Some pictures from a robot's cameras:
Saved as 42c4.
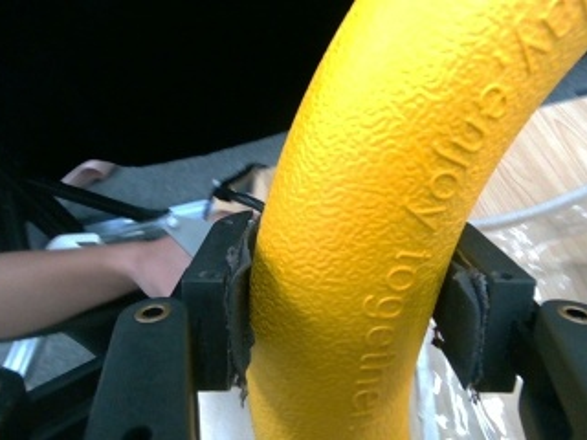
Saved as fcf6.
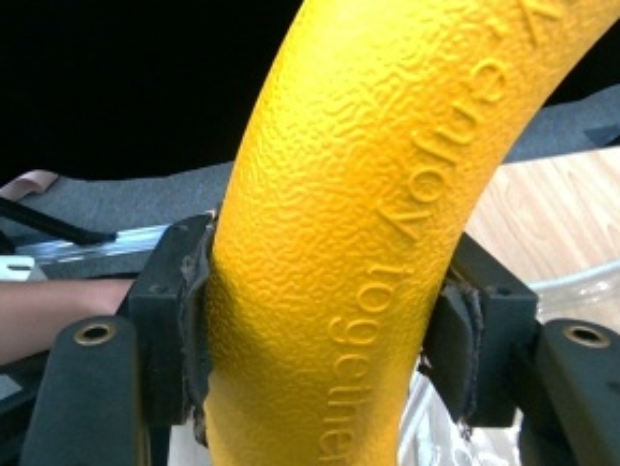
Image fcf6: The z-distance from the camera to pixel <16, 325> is 377 mm.
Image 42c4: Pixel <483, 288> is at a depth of 72 mm.
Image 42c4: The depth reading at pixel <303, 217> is 74 mm.
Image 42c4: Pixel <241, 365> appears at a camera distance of 78 mm.
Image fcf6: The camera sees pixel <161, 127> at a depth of 1171 mm.
